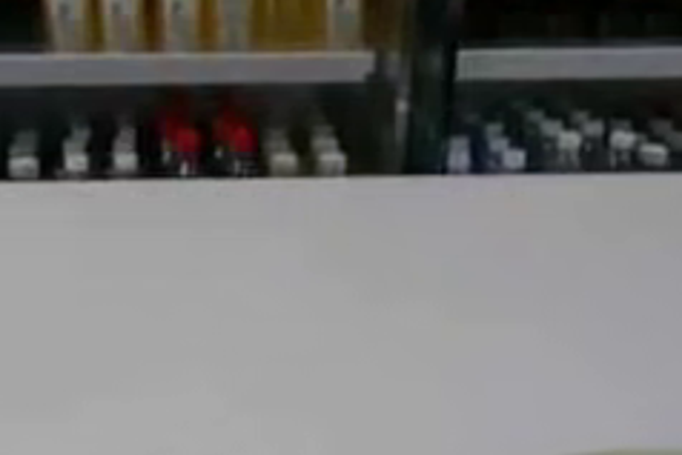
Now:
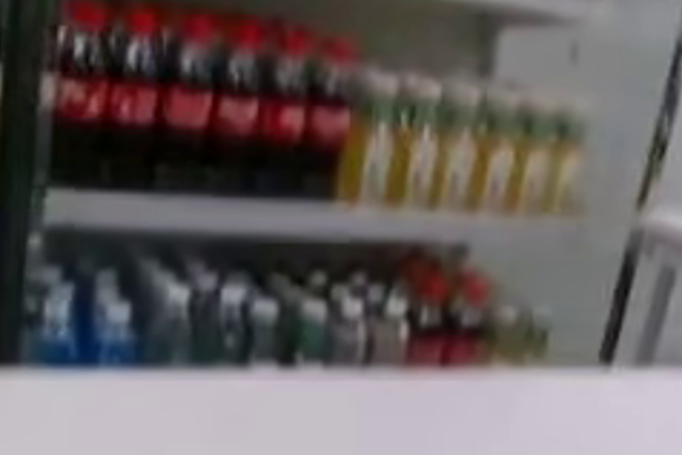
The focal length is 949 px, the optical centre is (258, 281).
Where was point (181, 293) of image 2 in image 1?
[572, 139]
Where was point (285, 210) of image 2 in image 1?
[679, 51]
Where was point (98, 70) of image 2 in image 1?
out of view
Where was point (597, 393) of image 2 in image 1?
out of view
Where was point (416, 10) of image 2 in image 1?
out of view
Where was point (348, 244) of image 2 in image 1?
out of view
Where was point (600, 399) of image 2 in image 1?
out of view
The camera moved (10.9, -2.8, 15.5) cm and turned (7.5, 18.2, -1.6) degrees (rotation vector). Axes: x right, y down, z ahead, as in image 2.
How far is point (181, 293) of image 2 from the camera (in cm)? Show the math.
In image 1: (572, 139)
Lens distortion: small
With the camera's turn undone = (572, 139) rotated by (-7.5, -18.2, 1.6) degrees = (260, 273)
Shift in x = 260 - 181 = 79 px
Pixels from centre = 260 - 258 = 2 px
Depth = (focal length * move right - pixels from centre * move ahead) / shift = (949 * 10.9 - 2 * 15.5) / 79 = (10344.1 - 31) / 79 = 10313.1 / 79 = 130.5 cm
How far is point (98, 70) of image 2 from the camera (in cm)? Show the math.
In image 1: out of view, so can't triangulate
Depth by eye: about 117.2 cm
